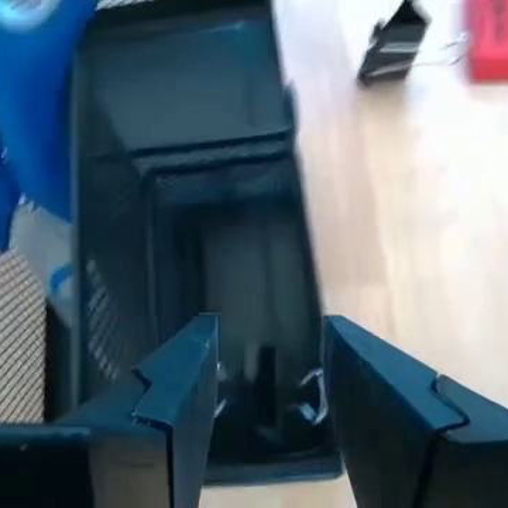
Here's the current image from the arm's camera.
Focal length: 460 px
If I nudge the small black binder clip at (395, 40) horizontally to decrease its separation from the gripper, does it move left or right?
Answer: left
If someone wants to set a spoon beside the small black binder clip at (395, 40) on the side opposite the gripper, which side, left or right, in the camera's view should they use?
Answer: right
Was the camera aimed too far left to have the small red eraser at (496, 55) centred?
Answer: yes
